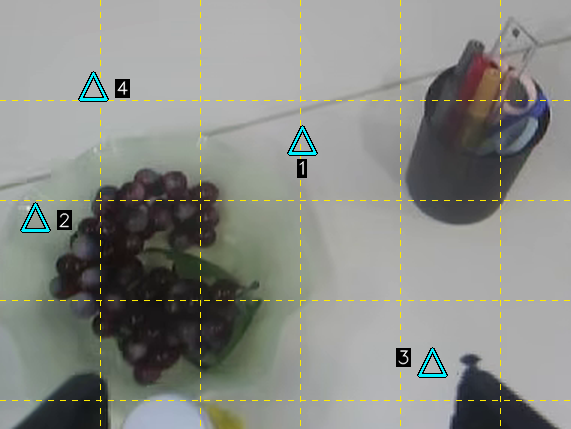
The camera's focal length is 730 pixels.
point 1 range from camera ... 61.6 centimetres
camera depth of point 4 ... 64.1 centimetres
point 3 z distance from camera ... 53.2 centimetres
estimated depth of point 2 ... 53.2 centimetres
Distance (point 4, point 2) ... 15.7 centimetres
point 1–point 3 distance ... 20.9 centimetres
